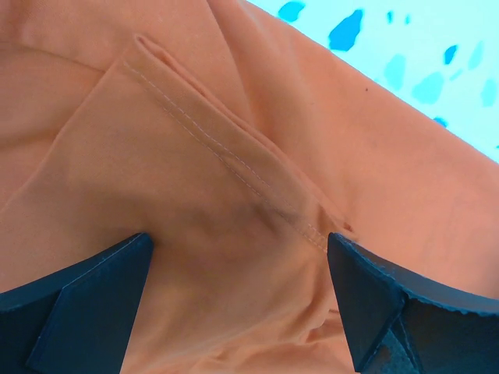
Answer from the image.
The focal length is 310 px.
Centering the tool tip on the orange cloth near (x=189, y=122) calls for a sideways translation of 2.1 cm to the left.
